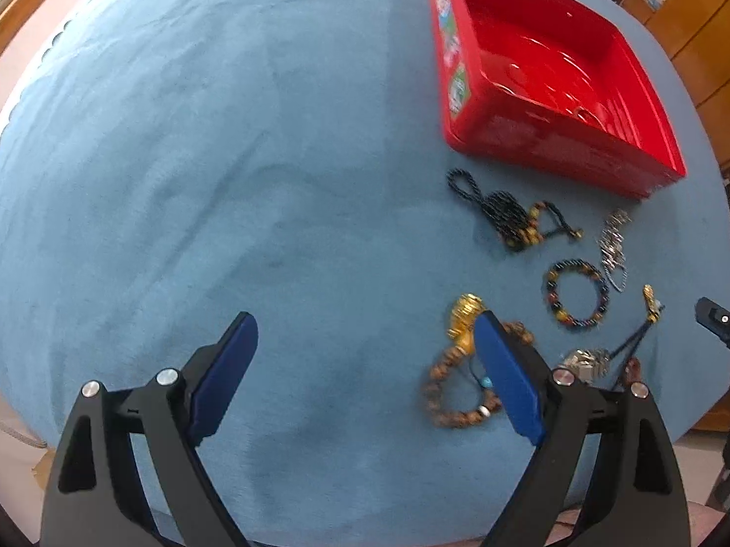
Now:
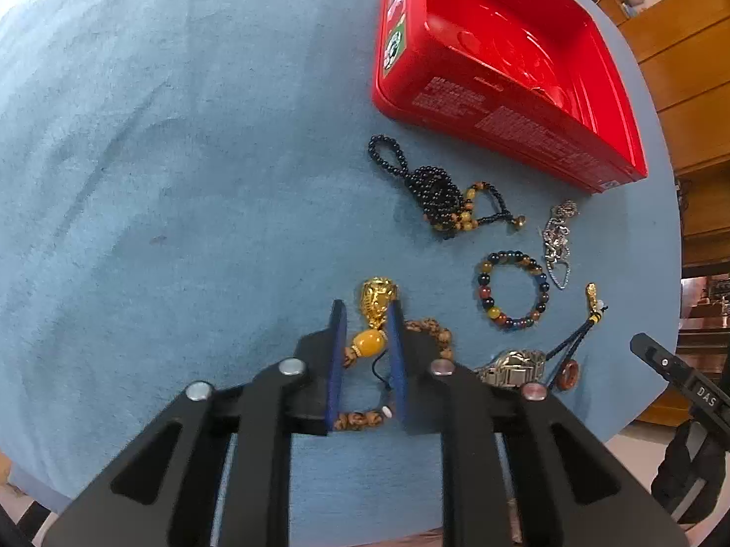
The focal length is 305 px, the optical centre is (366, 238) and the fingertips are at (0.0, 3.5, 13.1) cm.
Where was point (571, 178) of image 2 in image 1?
[619, 187]
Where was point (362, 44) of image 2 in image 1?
[427, 88]
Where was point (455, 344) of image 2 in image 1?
[535, 344]
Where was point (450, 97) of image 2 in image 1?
[509, 131]
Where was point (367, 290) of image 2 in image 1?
[456, 300]
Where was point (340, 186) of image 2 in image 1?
[427, 214]
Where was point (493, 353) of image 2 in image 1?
[562, 353]
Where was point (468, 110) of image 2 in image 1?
[524, 140]
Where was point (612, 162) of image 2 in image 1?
[654, 169]
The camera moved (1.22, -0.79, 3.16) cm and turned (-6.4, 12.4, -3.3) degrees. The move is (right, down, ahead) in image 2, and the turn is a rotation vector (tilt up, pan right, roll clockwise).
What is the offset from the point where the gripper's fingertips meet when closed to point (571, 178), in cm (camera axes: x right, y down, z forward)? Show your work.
In image 1: (619, 187)
Lens distortion: too large to triangulate
Depth by eye ≈ 20.8 cm
Right of the camera ≈ 17.0 cm
Down from the camera ≈ -5.0 cm
From the fingertips = (right, down, depth) - fingertips = (17.0, -5.0, 20.8) - (0.0, 3.5, 13.1) = (17.0, -8.5, 7.7) cm
Would the fingertips close on that exact spot? no
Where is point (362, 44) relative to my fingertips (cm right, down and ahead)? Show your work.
In image 1: (427, 88)
Lens distortion: too large to triangulate
Depth by eye ≈ 17.2 cm
Right of the camera ≈ -0.3 cm
Down from the camera ≈ -12.8 cm
From the fingertips = (right, down, depth) - fingertips = (-0.3, -12.8, 17.2) - (0.0, 3.5, 13.1) = (-0.3, -16.3, 4.1) cm
Would the fingertips close on that exact spot? no
